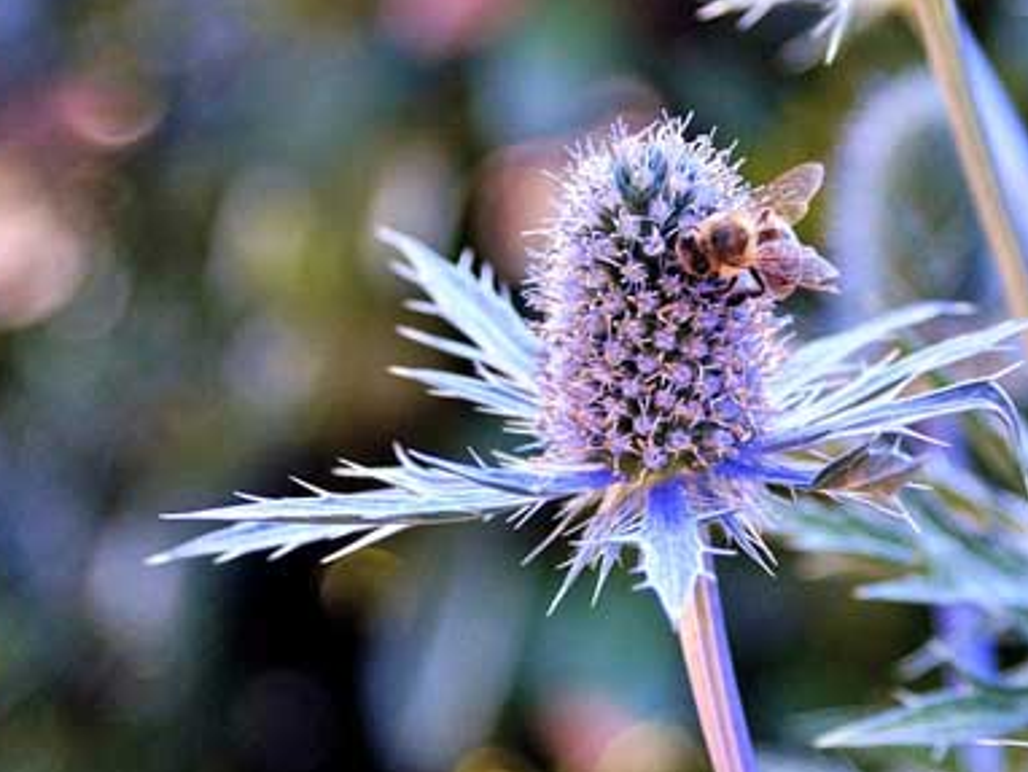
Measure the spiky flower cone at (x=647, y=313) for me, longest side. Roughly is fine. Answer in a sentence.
My estimate is 3 cm.
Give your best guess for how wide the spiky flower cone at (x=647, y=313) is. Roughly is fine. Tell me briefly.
2 cm or so.
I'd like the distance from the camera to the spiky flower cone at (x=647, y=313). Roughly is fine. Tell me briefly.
About 28 cm from the camera.
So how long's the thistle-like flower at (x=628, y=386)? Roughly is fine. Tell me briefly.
Looks like 7 cm.
